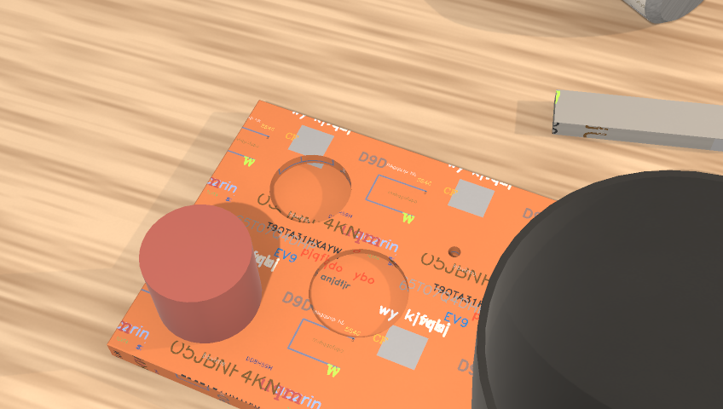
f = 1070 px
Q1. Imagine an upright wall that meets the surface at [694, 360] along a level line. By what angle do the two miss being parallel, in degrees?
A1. 8

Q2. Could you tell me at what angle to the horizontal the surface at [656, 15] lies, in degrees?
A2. 71

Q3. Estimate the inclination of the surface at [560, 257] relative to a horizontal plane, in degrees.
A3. 88

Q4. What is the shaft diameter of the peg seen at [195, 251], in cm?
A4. 4

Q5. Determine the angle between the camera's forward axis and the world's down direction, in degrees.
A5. 33

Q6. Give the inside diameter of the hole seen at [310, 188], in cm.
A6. 3

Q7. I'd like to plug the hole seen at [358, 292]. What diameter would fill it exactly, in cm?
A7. 4

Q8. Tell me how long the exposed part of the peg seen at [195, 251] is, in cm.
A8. 3

